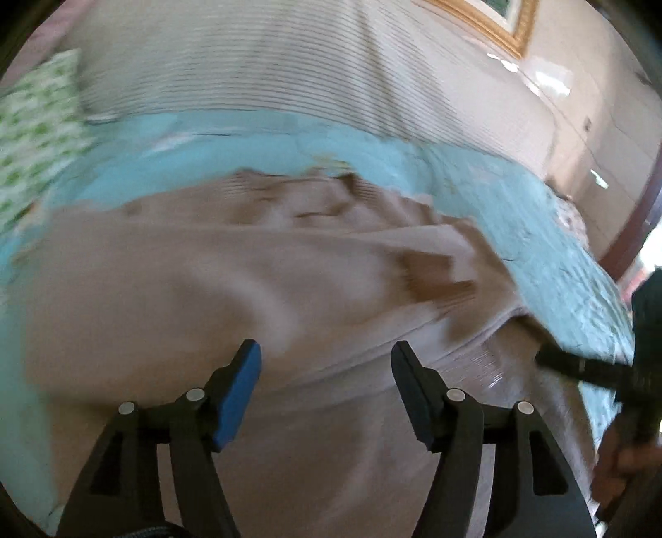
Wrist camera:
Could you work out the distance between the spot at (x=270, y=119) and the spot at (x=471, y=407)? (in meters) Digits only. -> 0.424
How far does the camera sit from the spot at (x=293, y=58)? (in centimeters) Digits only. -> 29.9
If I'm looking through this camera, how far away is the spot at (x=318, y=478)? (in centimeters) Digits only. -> 11.4
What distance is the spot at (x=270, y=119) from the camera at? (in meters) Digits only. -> 0.343
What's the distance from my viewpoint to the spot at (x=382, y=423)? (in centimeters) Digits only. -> 14.4
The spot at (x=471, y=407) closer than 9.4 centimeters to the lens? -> Yep
